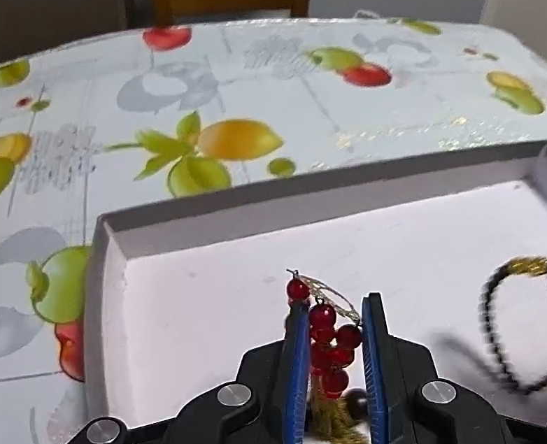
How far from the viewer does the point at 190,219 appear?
22.2cm

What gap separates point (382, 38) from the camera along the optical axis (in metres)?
0.449

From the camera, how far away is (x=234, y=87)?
0.361 m

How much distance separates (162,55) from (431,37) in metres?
0.319

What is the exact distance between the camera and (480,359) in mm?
187

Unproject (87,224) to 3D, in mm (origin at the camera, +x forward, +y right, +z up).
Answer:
(249, -116, -2)

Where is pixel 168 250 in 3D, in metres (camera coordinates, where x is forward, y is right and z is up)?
(0.231, -0.057, -0.016)

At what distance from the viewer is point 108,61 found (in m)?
0.394

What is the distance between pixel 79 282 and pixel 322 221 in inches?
5.63

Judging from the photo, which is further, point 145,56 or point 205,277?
point 145,56

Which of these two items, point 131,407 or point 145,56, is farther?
point 145,56

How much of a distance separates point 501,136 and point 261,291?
0.250 m

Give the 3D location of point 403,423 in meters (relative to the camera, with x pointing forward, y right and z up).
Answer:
(0.072, 0.023, -0.038)

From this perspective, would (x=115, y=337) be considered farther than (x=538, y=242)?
No

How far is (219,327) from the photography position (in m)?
0.203

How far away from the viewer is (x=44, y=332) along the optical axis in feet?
0.651

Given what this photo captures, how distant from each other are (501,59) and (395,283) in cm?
38.6

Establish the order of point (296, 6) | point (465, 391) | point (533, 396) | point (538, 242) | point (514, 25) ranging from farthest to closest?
point (514, 25) → point (296, 6) → point (538, 242) → point (533, 396) → point (465, 391)

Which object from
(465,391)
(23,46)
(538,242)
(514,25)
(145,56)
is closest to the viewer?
(465,391)

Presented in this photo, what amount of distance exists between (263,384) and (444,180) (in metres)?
0.206

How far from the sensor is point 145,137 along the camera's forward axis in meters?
0.310

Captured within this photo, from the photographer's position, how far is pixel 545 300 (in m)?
0.207

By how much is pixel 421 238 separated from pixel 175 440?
20.2cm
